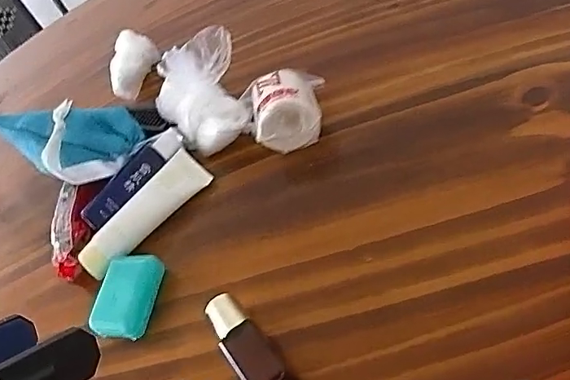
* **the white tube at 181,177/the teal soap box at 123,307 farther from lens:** the white tube
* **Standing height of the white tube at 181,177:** 2.1 centimetres
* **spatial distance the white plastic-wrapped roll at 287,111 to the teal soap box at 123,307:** 14.6 centimetres
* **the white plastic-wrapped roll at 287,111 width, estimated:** 4.1 centimetres
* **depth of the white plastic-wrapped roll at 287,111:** 28.0 centimetres
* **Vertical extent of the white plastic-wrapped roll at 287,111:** 3.7 centimetres
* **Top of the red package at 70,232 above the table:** 2.6 centimetres
